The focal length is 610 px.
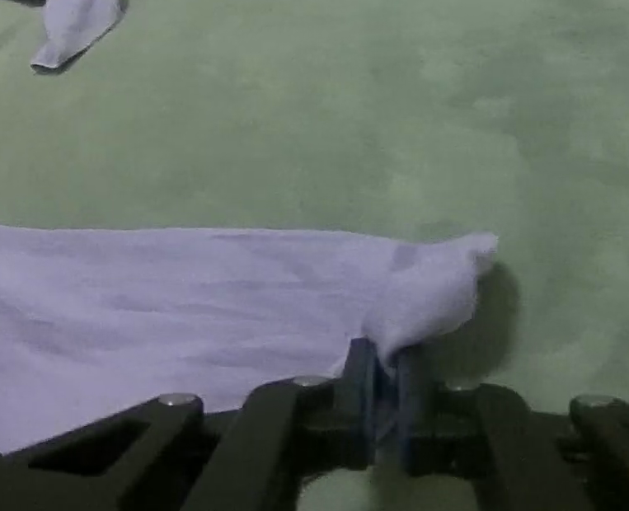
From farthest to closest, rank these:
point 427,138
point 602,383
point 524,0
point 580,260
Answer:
point 524,0 → point 427,138 → point 580,260 → point 602,383

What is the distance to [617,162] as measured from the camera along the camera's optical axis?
199mm

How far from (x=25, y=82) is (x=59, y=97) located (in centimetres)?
3.0

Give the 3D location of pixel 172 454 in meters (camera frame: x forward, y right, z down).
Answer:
(0.080, -0.020, 0.027)

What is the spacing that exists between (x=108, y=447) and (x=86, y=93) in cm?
21.7

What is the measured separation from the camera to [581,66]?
228mm

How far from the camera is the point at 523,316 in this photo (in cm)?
17.4

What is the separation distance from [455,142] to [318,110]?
0.055 metres

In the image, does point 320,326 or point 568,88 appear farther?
point 568,88

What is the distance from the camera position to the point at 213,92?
0.813 ft

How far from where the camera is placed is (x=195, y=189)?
219 mm

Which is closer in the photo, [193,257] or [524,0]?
[193,257]

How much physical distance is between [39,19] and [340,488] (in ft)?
0.960

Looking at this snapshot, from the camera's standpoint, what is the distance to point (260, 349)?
0.579 ft

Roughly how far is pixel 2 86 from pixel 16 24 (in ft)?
0.191

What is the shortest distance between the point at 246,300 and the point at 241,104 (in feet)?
0.302

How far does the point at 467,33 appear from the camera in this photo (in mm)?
248

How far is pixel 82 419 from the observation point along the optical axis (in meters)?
0.172

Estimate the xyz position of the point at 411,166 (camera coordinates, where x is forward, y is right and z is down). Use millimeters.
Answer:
(211, 34, -31)

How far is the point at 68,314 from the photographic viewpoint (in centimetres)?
19.2

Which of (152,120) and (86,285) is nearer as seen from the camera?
(86,285)

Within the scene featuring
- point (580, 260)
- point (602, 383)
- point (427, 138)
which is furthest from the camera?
point (427, 138)

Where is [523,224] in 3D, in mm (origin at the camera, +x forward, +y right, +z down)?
(192, 68, -10)
